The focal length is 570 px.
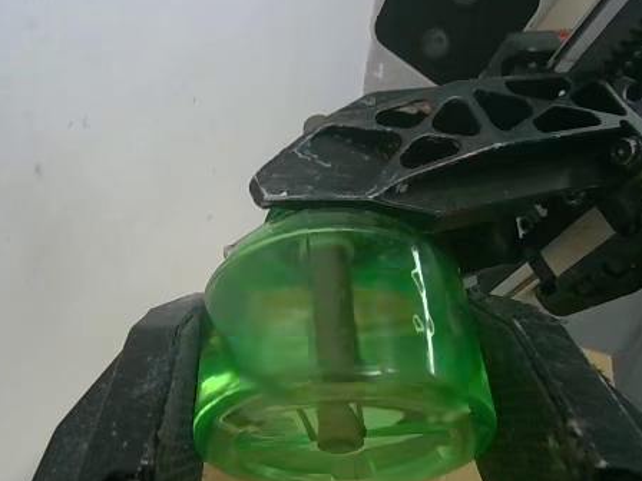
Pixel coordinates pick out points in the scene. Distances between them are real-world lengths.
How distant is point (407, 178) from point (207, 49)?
381 mm

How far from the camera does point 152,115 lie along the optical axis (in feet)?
1.232

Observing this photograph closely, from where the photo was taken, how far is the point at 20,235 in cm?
28.6

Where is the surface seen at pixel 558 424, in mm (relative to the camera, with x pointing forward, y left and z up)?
(63, -26, -21)

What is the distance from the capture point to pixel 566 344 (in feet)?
0.247

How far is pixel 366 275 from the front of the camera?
0.081 meters

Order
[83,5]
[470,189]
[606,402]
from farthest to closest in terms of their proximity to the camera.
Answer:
[83,5] → [470,189] → [606,402]

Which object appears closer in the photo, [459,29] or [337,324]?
[337,324]

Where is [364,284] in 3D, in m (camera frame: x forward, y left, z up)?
(0.080, -0.006, -0.006)

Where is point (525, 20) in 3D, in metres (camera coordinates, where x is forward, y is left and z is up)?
(0.135, -0.047, 0.051)

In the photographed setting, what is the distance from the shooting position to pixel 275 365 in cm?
7.1

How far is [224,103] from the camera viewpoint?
462 millimetres

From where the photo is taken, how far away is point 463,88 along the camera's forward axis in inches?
3.95

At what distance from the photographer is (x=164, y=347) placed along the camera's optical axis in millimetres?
74

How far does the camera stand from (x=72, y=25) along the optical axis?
0.295m

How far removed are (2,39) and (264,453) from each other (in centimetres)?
25.8

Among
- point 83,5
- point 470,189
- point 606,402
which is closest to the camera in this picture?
point 606,402

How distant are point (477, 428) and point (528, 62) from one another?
0.082m

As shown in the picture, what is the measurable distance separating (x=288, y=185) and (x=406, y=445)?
0.136 feet

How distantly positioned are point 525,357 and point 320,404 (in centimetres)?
2.7

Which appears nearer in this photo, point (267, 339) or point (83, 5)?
point (267, 339)

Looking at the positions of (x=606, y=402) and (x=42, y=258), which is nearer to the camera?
(x=606, y=402)

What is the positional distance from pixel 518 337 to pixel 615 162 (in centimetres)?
4.4
